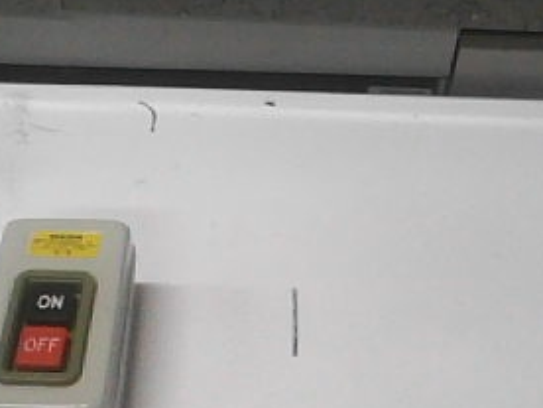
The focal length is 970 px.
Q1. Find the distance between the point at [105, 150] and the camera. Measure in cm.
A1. 53 cm, roughly.

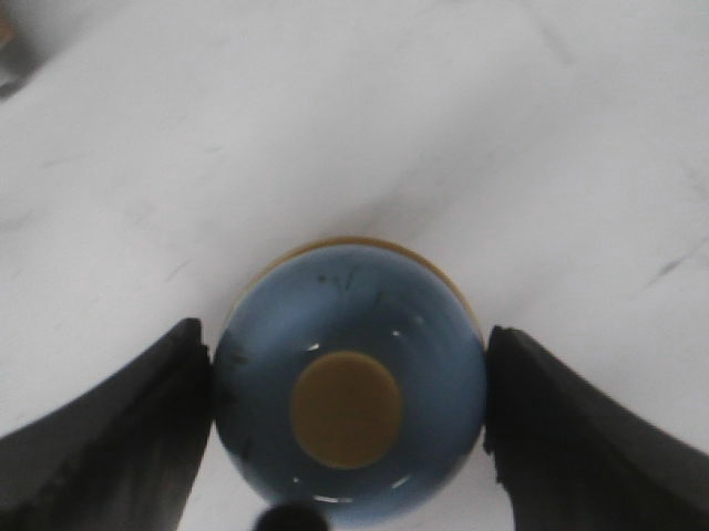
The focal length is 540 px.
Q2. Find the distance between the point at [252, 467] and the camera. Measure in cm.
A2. 10 cm, roughly.

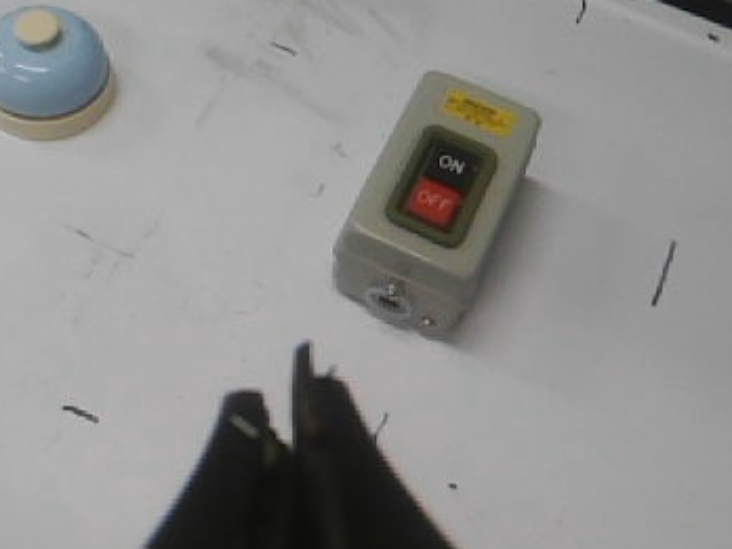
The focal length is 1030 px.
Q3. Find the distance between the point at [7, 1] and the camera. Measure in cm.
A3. 50 cm, roughly.

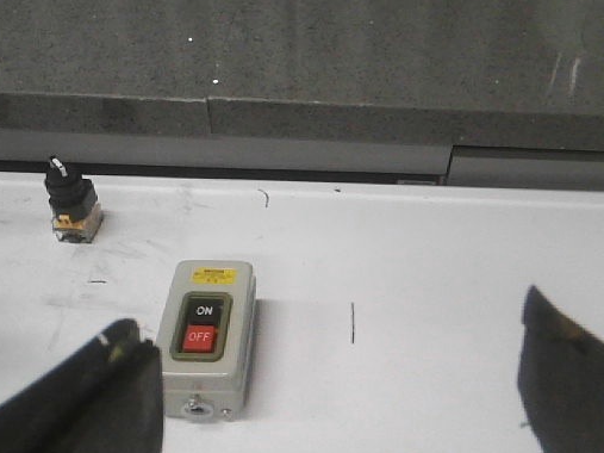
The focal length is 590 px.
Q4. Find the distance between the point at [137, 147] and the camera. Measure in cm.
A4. 56 cm, roughly.

